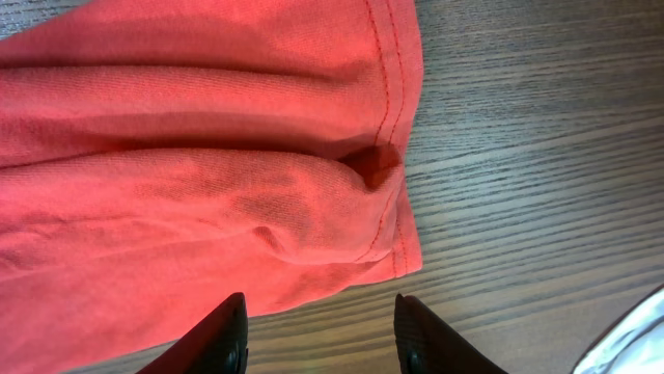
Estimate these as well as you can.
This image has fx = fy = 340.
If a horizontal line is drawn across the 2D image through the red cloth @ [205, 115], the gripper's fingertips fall below it.
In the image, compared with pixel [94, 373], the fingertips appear higher.
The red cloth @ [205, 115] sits 79 mm from the gripper's fingertips.
